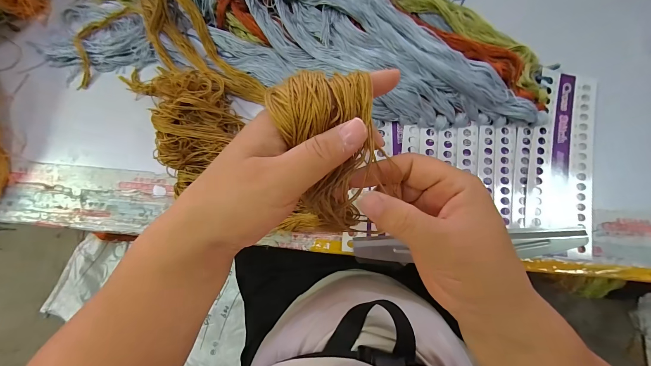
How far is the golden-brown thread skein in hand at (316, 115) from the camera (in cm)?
17.3
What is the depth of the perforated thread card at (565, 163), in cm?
36.3
